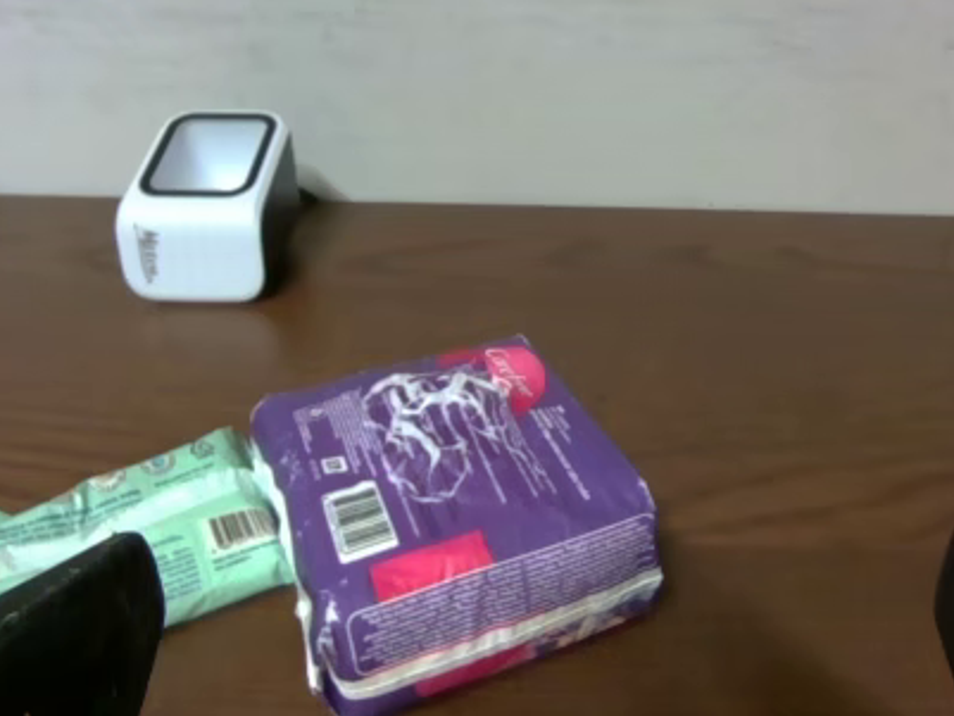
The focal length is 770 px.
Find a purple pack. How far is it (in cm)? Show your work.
Pixel: (467, 517)
Edge pixels: (295, 565), (641, 478)
Size in pixels = sqrt((641 - 295)**2 + (565 - 478)**2) = 357 px
Physical size ~ 11.4 cm
Distance = focal length * physical size / size in pixels = 770 * 11.4 / 357 = 24.6 cm
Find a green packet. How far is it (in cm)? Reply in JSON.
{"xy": [189, 495], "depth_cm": 28.5}
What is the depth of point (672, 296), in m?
0.484
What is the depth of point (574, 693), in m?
0.257
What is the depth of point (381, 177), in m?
0.593
